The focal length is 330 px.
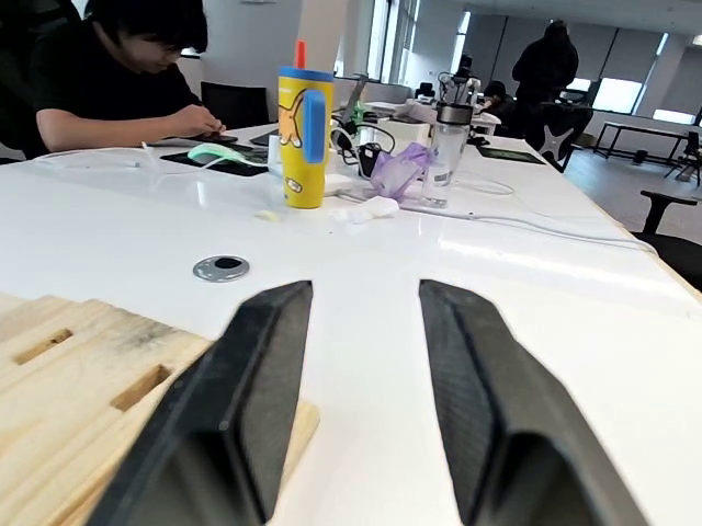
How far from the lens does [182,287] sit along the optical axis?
340 mm

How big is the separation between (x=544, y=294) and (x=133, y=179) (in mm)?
712

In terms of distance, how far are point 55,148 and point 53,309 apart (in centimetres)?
76.6

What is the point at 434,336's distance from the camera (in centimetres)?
8.2

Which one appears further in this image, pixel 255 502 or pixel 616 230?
pixel 616 230

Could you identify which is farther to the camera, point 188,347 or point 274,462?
point 188,347

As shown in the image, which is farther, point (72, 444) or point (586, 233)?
point (586, 233)

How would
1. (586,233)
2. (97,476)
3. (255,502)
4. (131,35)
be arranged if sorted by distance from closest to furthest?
(255,502), (97,476), (586,233), (131,35)

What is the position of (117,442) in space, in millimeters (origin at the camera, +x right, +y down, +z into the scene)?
(-115, 79, 161)

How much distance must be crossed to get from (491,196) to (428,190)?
20.9 centimetres

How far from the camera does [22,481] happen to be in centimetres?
13.9

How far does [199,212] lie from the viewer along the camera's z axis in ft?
1.71

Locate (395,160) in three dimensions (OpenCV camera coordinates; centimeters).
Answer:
(7.6, -22.7, 63.7)

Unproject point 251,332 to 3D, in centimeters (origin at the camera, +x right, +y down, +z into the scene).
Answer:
(-2.1, 1.1, 6.7)

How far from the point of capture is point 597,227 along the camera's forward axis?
650 millimetres

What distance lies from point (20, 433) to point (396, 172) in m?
0.60

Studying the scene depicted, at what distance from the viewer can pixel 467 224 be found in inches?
23.53

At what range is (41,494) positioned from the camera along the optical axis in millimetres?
135

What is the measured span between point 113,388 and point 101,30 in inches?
43.42

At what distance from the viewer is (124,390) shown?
191 mm

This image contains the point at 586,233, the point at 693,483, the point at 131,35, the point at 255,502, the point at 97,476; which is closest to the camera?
the point at 255,502

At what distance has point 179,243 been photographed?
421 millimetres

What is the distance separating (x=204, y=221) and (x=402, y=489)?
0.44 meters
